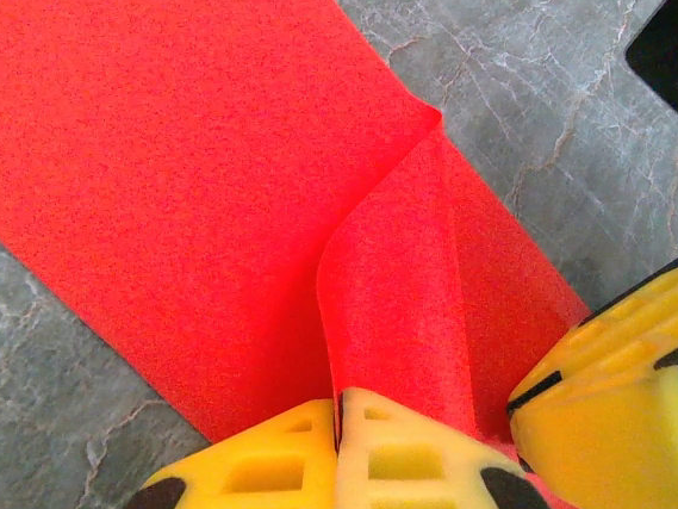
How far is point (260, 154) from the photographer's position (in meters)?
0.104

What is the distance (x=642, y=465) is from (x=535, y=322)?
50 mm

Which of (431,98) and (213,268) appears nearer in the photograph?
(213,268)

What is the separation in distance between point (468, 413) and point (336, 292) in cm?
4.3

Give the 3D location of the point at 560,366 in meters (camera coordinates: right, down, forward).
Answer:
(0.052, 0.026, 0.110)

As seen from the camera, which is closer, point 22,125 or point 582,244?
point 22,125

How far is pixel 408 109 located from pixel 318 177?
0.035 m

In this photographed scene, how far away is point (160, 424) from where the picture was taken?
8.5cm

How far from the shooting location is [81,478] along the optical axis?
0.078 metres

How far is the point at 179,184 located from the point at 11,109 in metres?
0.032

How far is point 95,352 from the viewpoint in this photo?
0.272 ft

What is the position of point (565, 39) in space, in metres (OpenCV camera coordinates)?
(0.080, -0.076, 0.162)

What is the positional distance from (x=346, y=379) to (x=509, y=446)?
0.049 metres

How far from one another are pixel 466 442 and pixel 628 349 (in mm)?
47

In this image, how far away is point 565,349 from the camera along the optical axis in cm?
11.9

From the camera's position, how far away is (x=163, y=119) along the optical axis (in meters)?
0.096

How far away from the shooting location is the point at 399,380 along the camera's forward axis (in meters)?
0.104

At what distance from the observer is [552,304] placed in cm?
13.2

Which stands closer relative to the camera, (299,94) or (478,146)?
(299,94)

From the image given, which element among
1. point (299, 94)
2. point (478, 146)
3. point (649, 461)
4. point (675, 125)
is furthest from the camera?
point (675, 125)

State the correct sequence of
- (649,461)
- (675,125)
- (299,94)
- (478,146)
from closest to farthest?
(649,461)
(299,94)
(478,146)
(675,125)

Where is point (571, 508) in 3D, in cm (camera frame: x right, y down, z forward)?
(5.9, 6.5, 11.9)

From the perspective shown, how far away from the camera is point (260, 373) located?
9.4cm
